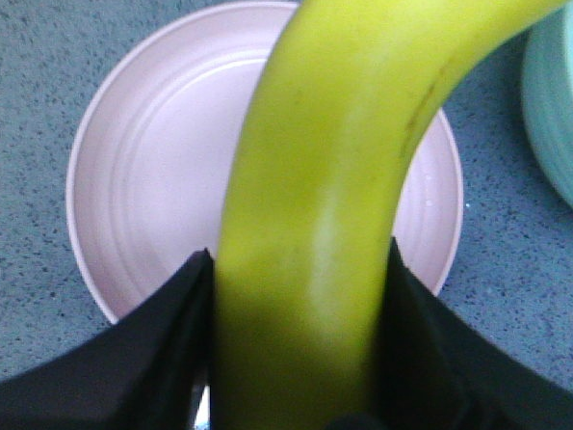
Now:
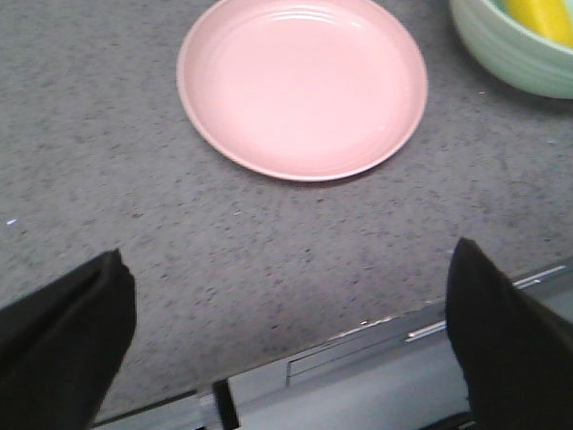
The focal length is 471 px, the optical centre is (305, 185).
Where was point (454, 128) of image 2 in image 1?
[488, 264]
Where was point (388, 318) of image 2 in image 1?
out of view
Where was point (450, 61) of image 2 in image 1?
[498, 145]
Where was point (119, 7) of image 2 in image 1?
out of view
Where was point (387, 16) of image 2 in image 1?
hidden
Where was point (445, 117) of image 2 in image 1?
[479, 244]
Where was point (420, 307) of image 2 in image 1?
out of view
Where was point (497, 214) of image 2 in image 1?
hidden
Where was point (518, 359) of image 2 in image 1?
on the gripper
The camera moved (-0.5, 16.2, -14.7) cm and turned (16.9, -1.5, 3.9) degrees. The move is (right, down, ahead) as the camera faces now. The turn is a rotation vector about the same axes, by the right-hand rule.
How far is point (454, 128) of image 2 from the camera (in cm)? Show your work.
In image 1: (488, 264)
Lens distortion: small
Corrected for the turn = (488, 264) rotated by (-16.9, 1.5, -3.9) degrees = (532, 406)
Parallax in y = 406 - 128 = 278 px
Pixels from centre = 406 - 185 = 221 px
Depth = (focal length · move down - pixels from centre · move ahead) / parallax = (471 · 16.2 - 221 · (-14.7)) / 278 = (7630.2 - (-3248.7)) / 278 = 10878.9 / 278 = 39.1 cm
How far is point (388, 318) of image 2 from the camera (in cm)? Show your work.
In image 1: out of view, so can't triangulate
Estimated depth ≈ 32.3 cm
